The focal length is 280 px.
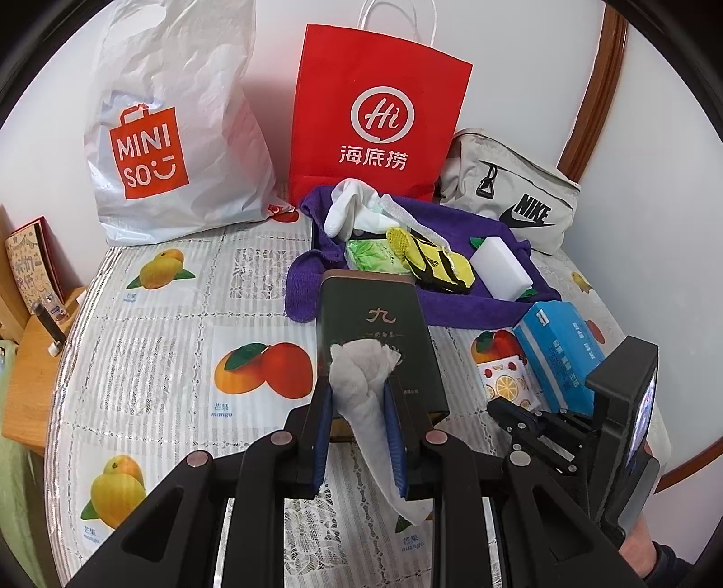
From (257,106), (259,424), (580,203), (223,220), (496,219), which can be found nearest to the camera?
(259,424)

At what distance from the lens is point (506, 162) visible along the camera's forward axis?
0.382 meters

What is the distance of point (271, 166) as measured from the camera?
325 mm

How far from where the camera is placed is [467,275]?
0.307m

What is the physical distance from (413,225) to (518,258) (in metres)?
0.205

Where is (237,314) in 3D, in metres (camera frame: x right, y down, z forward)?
(-0.113, 0.000, 0.246)

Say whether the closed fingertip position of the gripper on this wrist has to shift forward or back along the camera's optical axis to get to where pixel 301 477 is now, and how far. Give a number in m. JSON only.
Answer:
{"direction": "back", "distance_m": 0.064}

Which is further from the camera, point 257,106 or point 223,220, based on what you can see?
point 257,106

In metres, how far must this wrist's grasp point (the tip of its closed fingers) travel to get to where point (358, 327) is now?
0.061

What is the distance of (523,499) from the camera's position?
0.048 m

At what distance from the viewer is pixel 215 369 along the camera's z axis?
0.207 meters

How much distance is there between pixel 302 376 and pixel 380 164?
306 mm

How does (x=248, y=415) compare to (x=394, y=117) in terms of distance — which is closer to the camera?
(x=248, y=415)

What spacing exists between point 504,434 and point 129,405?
33.5 cm

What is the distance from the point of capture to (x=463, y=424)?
0.218 metres

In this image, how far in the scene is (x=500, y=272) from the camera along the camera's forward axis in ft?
1.027

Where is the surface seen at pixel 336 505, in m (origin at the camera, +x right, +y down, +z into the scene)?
(-0.014, 0.133, 0.160)

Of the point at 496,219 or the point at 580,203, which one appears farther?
the point at 580,203

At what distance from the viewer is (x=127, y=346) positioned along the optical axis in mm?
194

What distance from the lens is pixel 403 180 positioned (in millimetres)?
378

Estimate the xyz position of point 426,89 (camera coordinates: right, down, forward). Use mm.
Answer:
(91, -296, 268)

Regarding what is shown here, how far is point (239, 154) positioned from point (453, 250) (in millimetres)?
311

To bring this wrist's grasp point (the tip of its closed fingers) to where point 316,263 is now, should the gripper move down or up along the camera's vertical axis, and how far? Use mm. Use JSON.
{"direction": "up", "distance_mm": 82}

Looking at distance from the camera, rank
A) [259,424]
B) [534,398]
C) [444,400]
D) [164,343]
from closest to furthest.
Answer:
[444,400] → [259,424] → [164,343] → [534,398]

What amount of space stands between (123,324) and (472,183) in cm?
53.7

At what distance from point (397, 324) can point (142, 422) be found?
21.9 cm

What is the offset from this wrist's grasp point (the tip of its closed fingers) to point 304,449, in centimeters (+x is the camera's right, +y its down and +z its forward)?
(-1.5, 0.5, -5.8)
